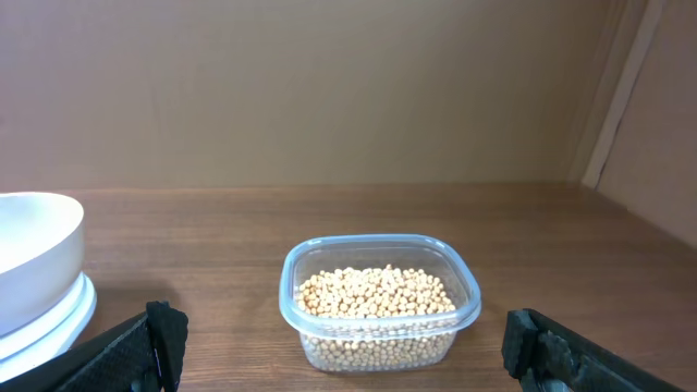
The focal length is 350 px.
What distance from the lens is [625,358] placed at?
31.2 cm

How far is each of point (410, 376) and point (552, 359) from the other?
24.7 centimetres

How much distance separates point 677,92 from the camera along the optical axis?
0.525 m

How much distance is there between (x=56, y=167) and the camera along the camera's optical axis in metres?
0.581

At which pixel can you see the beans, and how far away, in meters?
(375, 294), 0.313 meters

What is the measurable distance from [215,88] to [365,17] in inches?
10.11

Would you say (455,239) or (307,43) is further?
(307,43)

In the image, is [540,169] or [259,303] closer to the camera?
[259,303]

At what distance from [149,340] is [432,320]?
0.211 metres

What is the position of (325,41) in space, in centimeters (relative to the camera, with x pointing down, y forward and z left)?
(-23.5, 54.1, 3.0)

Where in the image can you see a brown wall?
[326, 88]

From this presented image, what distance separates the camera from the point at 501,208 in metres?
0.572

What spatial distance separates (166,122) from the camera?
0.568m

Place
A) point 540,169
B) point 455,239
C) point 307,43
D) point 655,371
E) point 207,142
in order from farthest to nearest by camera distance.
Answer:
point 540,169
point 207,142
point 307,43
point 455,239
point 655,371

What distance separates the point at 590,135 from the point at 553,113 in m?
0.093

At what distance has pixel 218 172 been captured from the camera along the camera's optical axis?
61.2 cm

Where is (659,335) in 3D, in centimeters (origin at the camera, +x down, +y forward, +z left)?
(13.5, 33.7, -30.3)

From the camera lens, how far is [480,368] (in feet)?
0.983

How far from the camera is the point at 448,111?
23.83 inches

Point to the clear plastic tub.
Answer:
[468, 294]

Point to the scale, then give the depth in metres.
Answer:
(54, 320), 0.290 metres
